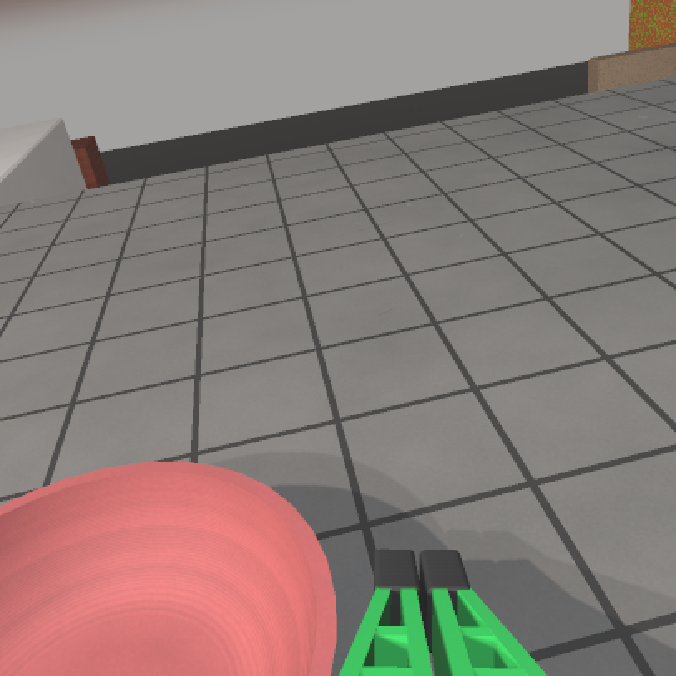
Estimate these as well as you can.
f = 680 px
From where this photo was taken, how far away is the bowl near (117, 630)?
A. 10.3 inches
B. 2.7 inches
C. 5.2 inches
C.
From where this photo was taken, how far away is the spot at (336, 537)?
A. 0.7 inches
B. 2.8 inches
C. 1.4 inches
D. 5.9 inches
D.
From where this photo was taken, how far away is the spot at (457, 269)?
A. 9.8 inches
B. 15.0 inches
A.
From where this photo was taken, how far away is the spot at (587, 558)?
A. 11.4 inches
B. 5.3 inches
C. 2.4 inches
B.
